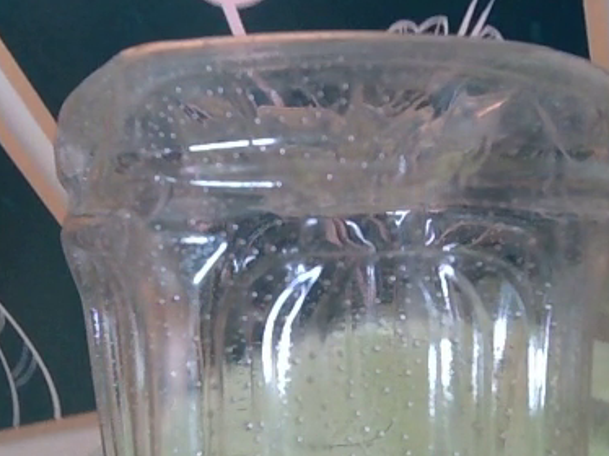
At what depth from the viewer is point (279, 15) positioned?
0.354 m

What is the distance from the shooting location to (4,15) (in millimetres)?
368

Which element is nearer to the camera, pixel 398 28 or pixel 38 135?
pixel 398 28

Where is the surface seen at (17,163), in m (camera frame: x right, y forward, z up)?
(-0.185, 0.423, 0.041)

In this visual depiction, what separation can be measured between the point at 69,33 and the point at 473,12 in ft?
0.728

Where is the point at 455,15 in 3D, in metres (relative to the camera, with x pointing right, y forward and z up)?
(0.080, 0.345, 0.112)

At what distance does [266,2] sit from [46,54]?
0.132 m

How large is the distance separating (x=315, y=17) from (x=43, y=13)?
150 millimetres

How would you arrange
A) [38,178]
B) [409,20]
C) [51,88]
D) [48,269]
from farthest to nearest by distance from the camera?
[48,269], [38,178], [51,88], [409,20]

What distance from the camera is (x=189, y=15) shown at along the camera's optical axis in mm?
359

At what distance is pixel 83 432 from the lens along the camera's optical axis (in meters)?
0.586

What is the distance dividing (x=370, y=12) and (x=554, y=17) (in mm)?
97

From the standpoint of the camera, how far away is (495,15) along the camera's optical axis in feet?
1.126

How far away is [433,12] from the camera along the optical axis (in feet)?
1.135

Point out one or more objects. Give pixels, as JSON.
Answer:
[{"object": "ribbed clear bottle", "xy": [347, 363]}]

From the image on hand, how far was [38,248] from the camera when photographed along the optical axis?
18.26 inches

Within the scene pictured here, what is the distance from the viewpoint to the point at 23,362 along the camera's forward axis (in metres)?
0.536

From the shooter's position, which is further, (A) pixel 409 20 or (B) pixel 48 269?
(B) pixel 48 269
